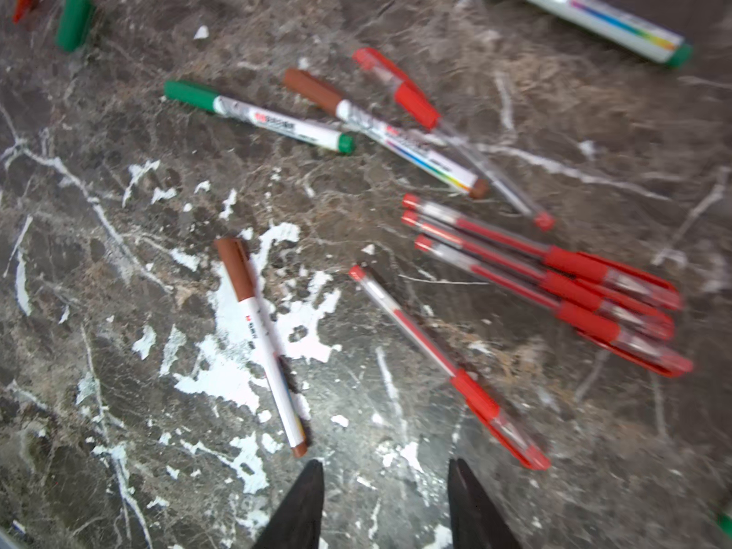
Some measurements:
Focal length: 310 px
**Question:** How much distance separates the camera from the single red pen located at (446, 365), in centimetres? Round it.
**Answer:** Around 17 centimetres.

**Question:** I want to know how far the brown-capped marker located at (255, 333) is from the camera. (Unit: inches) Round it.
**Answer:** Somewhere near 8 inches.

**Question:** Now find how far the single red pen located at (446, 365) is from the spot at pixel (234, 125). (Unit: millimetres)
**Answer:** About 205 millimetres, straight-line.

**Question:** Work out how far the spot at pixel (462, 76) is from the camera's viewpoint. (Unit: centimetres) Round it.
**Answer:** Its depth is about 18 centimetres.

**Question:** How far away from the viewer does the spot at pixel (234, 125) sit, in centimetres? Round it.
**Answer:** It's 22 centimetres away.

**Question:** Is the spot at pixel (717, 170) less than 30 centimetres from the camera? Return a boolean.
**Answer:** True

